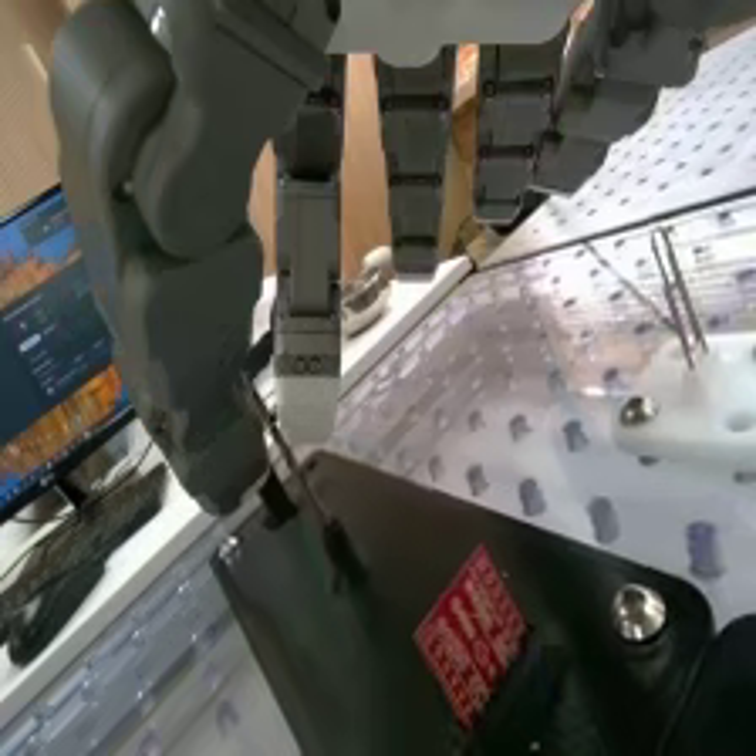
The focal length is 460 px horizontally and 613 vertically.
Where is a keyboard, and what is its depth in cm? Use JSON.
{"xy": [42, 612], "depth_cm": 49.0}
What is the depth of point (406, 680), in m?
0.11
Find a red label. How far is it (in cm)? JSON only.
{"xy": [474, 632], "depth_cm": 9.0}
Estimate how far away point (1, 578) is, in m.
0.84
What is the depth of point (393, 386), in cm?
28.6
